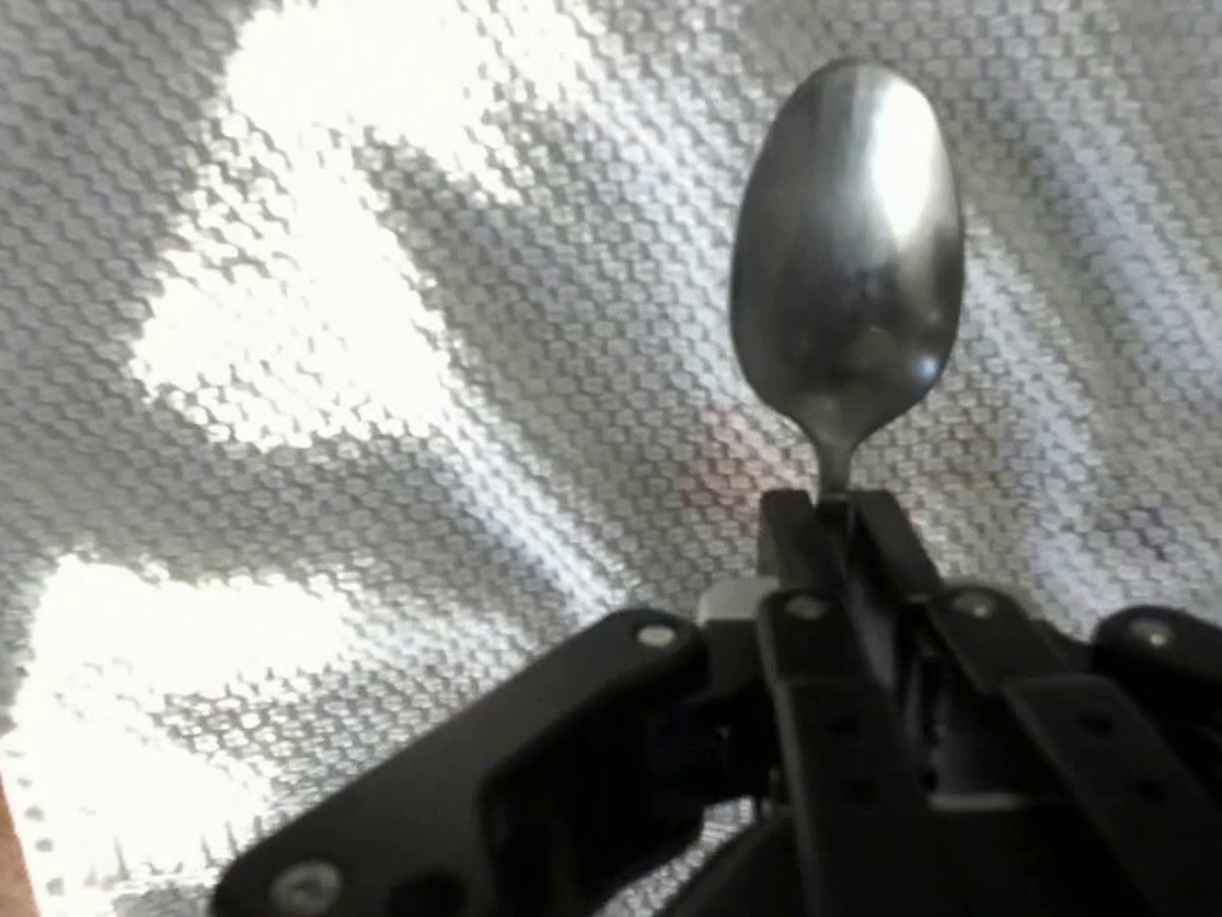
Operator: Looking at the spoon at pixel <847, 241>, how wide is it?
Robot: It measures about 34 millimeters.
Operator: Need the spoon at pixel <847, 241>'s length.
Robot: Approximately 62 millimeters.
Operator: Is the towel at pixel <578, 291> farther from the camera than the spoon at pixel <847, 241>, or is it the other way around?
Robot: The towel sits farther back.
